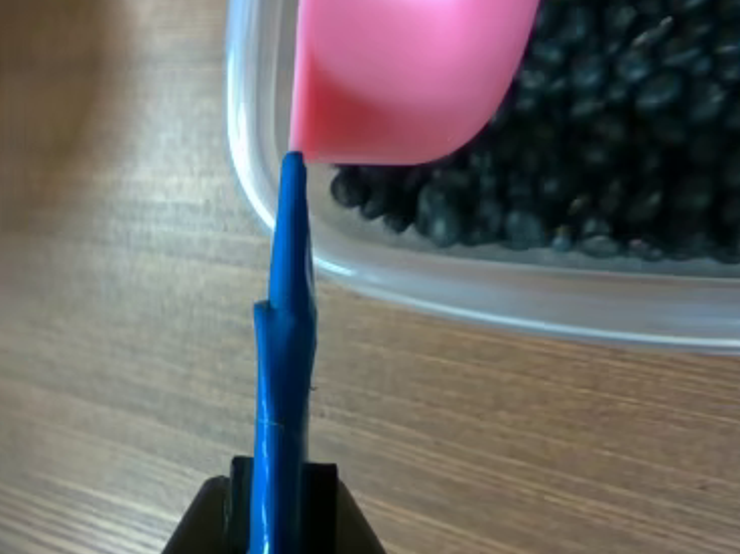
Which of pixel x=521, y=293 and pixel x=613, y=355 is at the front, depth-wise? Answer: Pixel x=521, y=293.
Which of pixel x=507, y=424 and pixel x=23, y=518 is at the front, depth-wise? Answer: Pixel x=507, y=424.
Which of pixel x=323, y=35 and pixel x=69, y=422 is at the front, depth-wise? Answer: Pixel x=323, y=35.
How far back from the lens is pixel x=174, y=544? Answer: Approximately 0.070 meters.
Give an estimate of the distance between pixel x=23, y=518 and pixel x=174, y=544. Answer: Approximately 0.246 meters.
